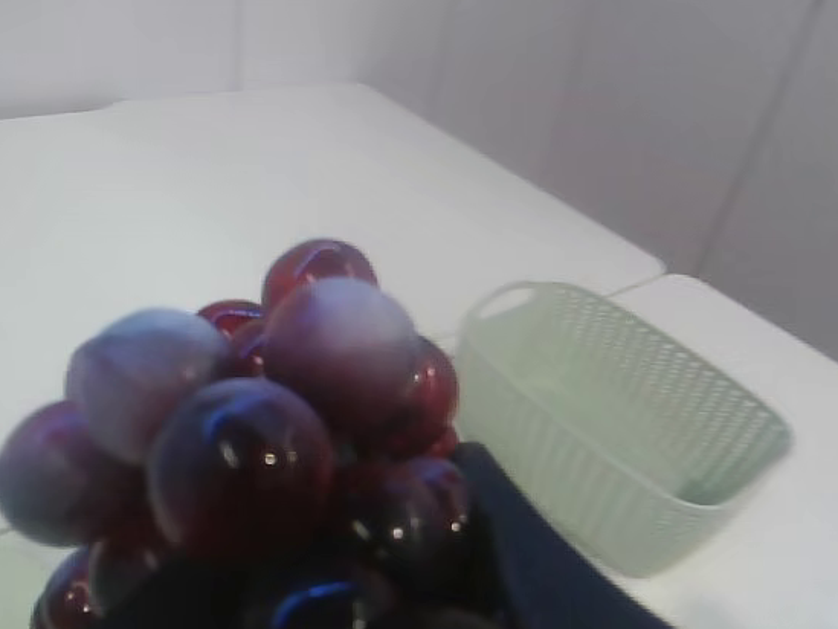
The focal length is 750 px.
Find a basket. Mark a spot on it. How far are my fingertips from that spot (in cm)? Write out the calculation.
Where the fingertips would meet: pixel (372, 495), depth ≈ 12.0 cm
Basket: pixel (632, 431), depth ≈ 56.9 cm
Forward = object depth − fingertip depth = 56.9 − 12.0 = 44.9 cm
Right of the fingertips ≈ 20.4 cm
Down from the fingertips ≈ 6.9 cm
Total distance = √(forward² + right² + down²) = √(44.9² + 20.4² + 6.9²) = 49.8 cm
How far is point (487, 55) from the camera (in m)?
1.21
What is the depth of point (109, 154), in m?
0.79
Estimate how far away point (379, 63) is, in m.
1.08
